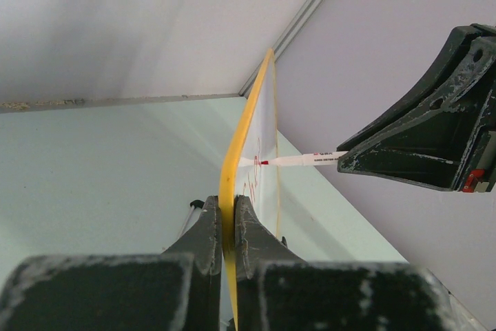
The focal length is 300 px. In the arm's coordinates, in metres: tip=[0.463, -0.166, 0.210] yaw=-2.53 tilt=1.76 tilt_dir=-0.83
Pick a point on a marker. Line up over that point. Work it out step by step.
Marker: pixel (319, 158)
Going straight down, the gripper lands at: (231, 203)
Offset right in the picture ≈ 0.081 m
Offset up in the picture ≈ 0.093 m
Picture right, in the arm's axes = (cos(yaw), sin(yaw)) = (cos(-2.53), sin(-2.53)) = (-0.819, -0.574)
Picture up, in the arm's axes = (-sin(yaw), cos(yaw)) = (0.574, -0.819)
Move = offset right * picture right + offset up * picture up = 0.081 * (-0.819, -0.574) + 0.093 * (0.574, -0.819) = (-0.013, -0.123) m
Goal = tip + move = (0.463, -0.166) + (-0.013, -0.123) = (0.450, -0.289) m
Length of the move = sqrt((-0.013)^2 + (-0.123)^2) = 0.124 m
Lined up to begin with (within 0.02 m)? 0.124 >= 0.02, so no
